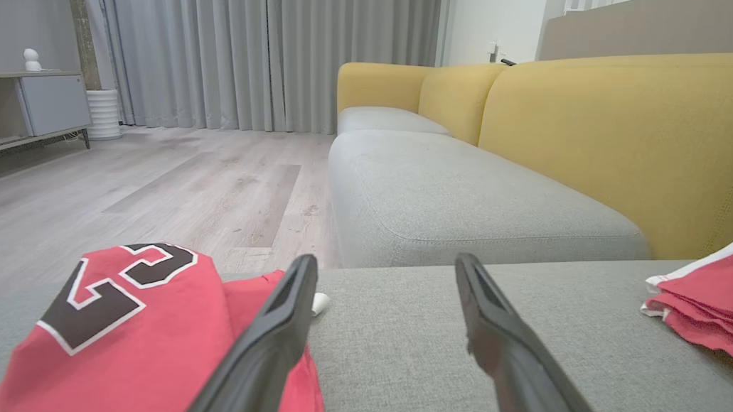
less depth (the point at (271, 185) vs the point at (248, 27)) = point at (271, 185)
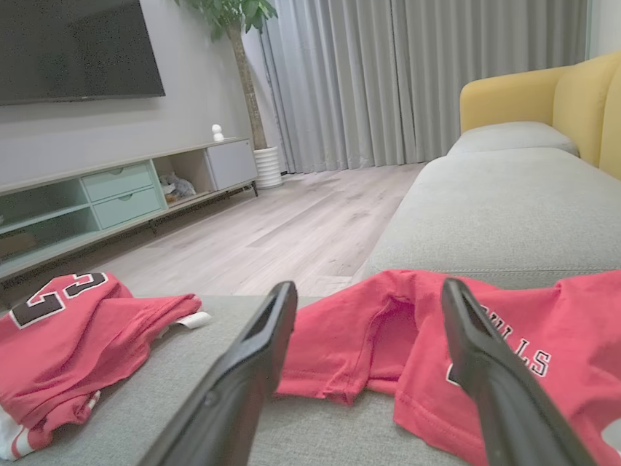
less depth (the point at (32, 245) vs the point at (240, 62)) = point at (32, 245)
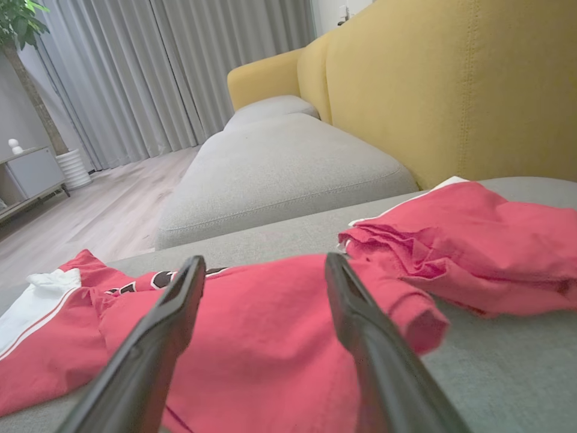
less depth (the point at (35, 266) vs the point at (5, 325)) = point at (5, 325)
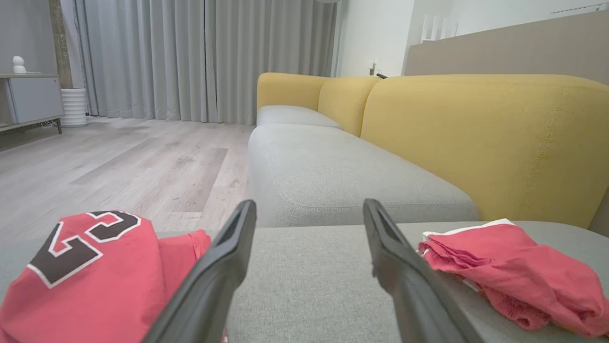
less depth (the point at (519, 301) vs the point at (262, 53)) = point at (519, 301)
